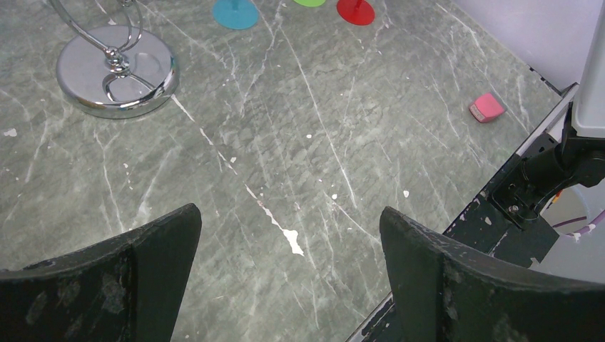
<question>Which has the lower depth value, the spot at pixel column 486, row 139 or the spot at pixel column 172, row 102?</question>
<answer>the spot at pixel column 172, row 102</answer>
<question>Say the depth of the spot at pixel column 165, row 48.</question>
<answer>43.0cm</answer>
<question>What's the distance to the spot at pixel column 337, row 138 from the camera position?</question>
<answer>44.9cm</answer>
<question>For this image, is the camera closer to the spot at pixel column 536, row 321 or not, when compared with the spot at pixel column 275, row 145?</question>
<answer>yes</answer>
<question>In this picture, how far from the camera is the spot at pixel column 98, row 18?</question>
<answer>44.9cm</answer>
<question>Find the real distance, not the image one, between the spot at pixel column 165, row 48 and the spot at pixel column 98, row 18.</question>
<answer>12.3cm</answer>
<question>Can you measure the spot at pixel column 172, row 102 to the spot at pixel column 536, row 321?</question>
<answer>44.3cm</answer>
